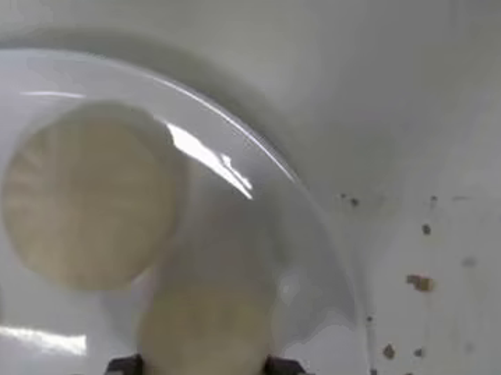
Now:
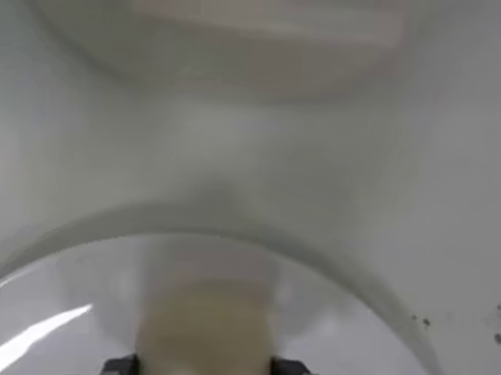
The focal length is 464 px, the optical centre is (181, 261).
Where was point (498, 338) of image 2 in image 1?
[426, 228]
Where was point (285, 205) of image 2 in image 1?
[225, 58]
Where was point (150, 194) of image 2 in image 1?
[79, 24]
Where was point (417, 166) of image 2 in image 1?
[375, 36]
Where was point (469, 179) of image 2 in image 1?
[428, 58]
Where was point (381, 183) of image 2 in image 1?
[333, 49]
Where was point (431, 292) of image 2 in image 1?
[366, 172]
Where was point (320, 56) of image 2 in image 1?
out of view
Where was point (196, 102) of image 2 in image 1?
out of view
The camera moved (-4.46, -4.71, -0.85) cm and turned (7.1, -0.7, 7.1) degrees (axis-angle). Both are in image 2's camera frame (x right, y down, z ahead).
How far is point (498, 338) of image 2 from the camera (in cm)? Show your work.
In image 1: (426, 228)
Lens distortion: small
Corrected for the turn = (426, 228) rotated by (-7.1, 0.7, -7.1) degrees = (430, 255)
Shift in y = 255 - 338 = -83 px
Pixels from centre = 255 - 261 = -6 px
Depth = (focal length * move down - pixels from centre * move ahead) / shift = (464 * (-4.71) - (-6) * (-0.85)) / (-83) = (-2185.44 - 5.1) / (-83) = -2190.54 / (-83) = 26.4 cm
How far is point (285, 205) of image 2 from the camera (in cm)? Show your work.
In image 1: (225, 58)
Lens distortion: small
Corrected for the turn = (225, 58) rotated by (-7.1, 0.7, -7.1) degrees = (208, 119)
Shift in y = 119 - 205 = -86 px
Pixels from centre = 119 - 261 = -142 px
Depth = (focal length * move down - pixels from centre * move ahead) / shift = (464 * (-4.71) - (-142) * (-0.85)) / (-86) = (-2185.44 - 120.7) / (-86) = -2306.14 / (-86) = 26.8 cm
